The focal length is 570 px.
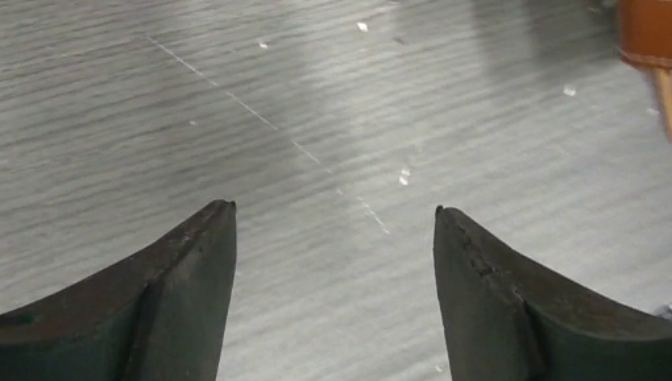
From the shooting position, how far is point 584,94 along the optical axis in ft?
0.751

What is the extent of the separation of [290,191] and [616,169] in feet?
0.485

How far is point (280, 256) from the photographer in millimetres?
204

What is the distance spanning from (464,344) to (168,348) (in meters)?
0.056

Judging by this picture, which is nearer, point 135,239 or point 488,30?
point 135,239

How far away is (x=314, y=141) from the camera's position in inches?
7.67

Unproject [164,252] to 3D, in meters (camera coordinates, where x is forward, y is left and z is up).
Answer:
(0.109, 0.032, -0.012)

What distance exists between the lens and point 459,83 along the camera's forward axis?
0.679 ft

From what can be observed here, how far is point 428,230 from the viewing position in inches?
8.77

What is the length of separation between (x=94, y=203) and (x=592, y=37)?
19.4cm

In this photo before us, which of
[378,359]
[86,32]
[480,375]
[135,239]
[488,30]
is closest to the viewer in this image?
[480,375]

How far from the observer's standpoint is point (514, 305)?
8.3 centimetres

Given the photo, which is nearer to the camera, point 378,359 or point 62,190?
point 62,190

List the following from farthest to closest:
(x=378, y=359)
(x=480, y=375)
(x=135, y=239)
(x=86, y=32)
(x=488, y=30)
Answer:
(x=378, y=359), (x=488, y=30), (x=135, y=239), (x=86, y=32), (x=480, y=375)

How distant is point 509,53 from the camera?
8.28 inches

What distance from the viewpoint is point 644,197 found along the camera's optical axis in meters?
0.259

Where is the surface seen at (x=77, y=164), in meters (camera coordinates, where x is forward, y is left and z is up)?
(0.171, 0.077, 0.008)

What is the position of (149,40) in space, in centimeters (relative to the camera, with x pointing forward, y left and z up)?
(16.6, 5.5, 4.5)

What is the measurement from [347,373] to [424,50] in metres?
0.129

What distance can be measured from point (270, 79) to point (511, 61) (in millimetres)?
93

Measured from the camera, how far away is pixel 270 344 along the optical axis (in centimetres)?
21.4

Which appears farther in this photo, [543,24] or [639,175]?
[639,175]

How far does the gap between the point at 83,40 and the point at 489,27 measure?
0.449ft
